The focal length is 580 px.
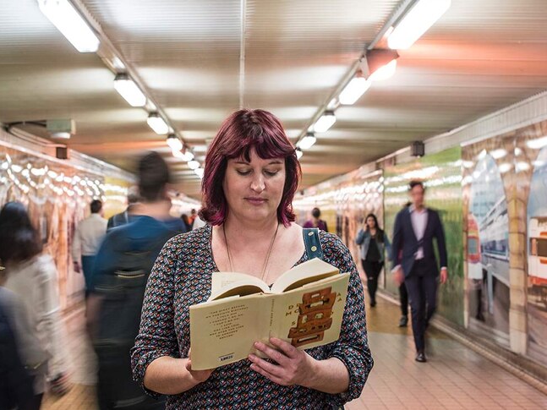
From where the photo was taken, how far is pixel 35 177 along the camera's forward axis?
396 inches

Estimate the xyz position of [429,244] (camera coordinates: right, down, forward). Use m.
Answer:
(1.90, 0.49, 7.26)

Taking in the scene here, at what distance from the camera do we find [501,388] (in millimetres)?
6278

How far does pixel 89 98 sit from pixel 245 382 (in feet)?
20.4

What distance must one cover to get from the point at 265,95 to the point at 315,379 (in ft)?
19.7

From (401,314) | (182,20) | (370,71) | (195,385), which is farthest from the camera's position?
(401,314)

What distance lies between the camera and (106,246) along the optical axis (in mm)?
2865

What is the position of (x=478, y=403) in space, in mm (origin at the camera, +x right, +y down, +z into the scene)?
(1960, 1908, 5706)

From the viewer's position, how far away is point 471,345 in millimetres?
8495

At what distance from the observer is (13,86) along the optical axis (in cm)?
640

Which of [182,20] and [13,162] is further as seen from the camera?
[13,162]

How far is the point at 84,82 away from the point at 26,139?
13.1 feet

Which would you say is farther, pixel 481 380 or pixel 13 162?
pixel 13 162

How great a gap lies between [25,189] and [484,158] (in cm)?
724

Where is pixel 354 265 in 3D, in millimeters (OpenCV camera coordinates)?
(262, 198, 1907)

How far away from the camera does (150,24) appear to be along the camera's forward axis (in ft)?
15.1

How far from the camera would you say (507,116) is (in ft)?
25.7

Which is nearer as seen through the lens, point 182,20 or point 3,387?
point 3,387

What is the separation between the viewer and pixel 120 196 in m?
16.9

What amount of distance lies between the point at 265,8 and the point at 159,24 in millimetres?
913

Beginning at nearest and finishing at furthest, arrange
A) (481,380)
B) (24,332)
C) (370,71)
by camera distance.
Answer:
(24,332), (370,71), (481,380)

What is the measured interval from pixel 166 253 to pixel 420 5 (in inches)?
113

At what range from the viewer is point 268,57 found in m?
5.58
